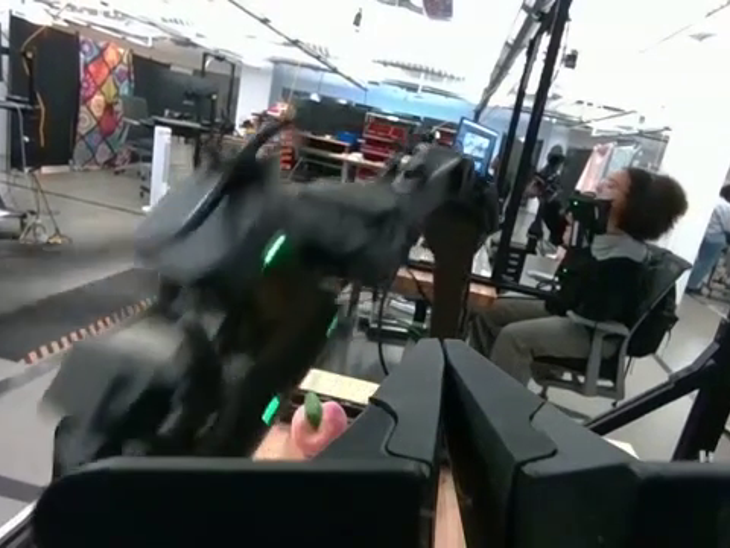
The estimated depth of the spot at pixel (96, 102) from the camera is 547.4 cm.
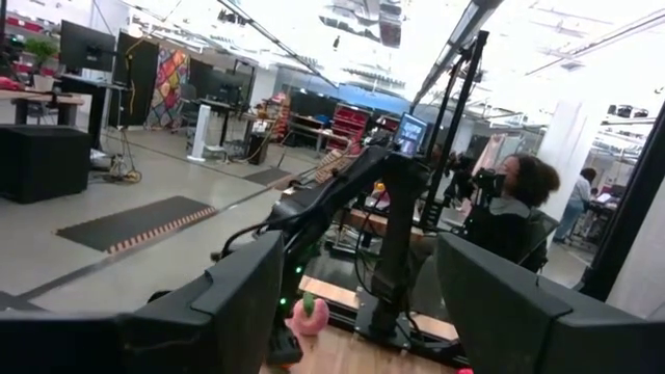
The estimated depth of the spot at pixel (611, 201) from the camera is 440.2 cm.
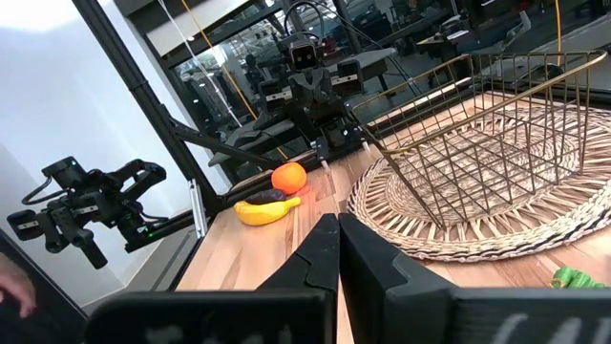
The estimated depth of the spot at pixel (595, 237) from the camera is 27.1 cm.
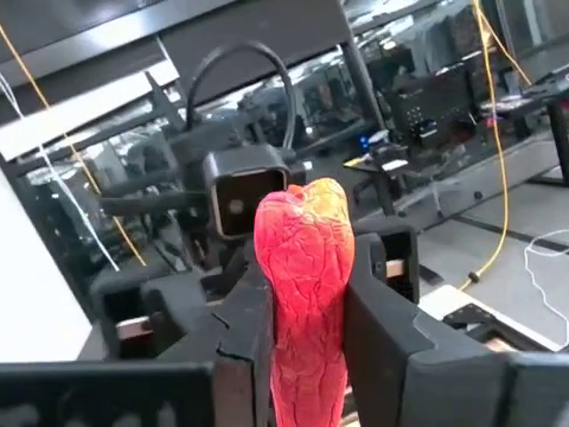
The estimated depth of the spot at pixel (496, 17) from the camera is 373.8 cm.
